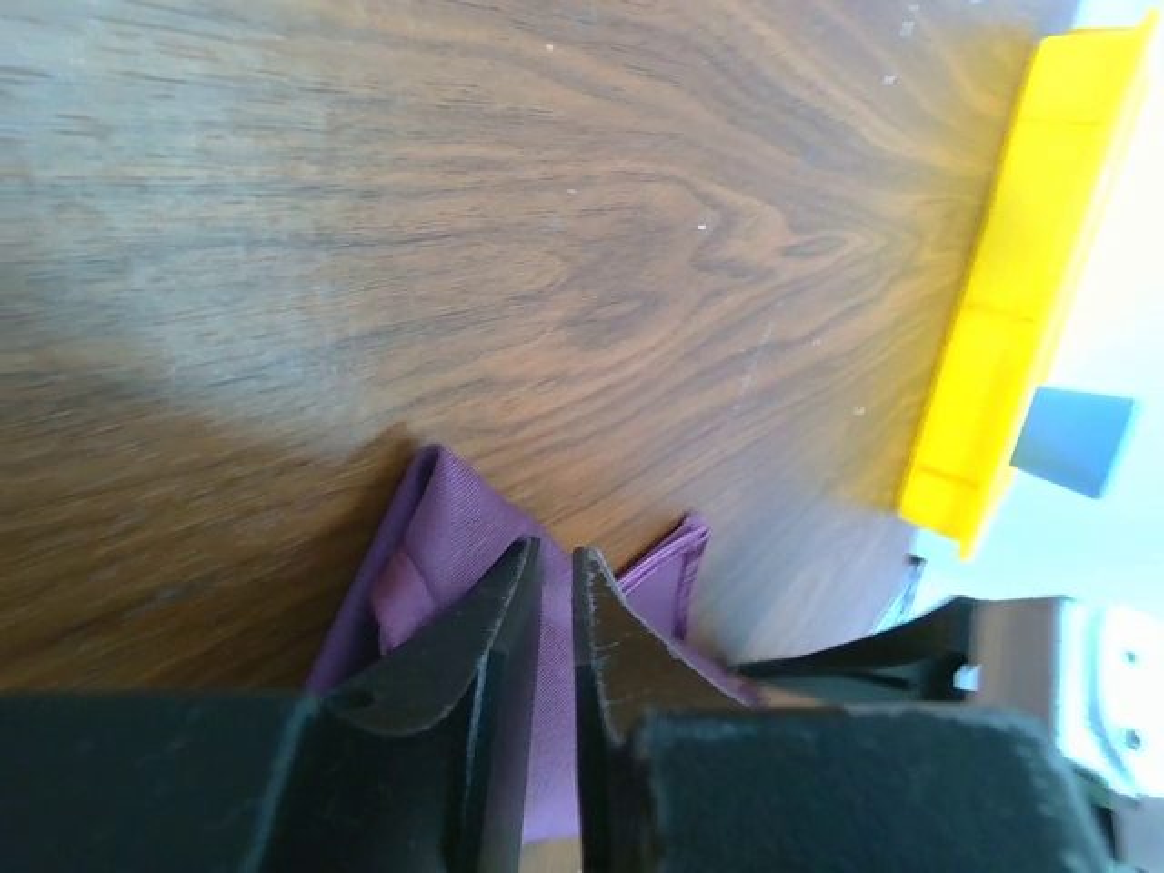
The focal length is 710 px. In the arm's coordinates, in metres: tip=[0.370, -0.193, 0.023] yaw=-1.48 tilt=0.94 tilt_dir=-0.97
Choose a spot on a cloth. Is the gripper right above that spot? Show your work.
Cloth: at (450, 526)
Going straight down, the gripper lands at: (545, 554)
Error right in the image ~ -0.023 m
Error up in the image ~ 0.016 m
Image right, in the arm's axes = (cos(yaw), sin(yaw)) = (cos(-1.48), sin(-1.48)) = (0.091, -0.996)
Image up, in the arm's axes = (-sin(yaw), cos(yaw)) = (0.996, 0.091)
Move = error right * image right + error up * image up = -0.023 * (0.091, -0.996) + 0.016 * (0.996, 0.091) = (0.014, 0.024) m
Goal = tip + move = (0.370, -0.193) + (0.014, 0.024) = (0.384, -0.169) m
Distance to move = sqrt(0.014**2 + 0.024**2) = 0.028 m
Lined up (within 0.02 m)? 0.028 >= 0.02, so no
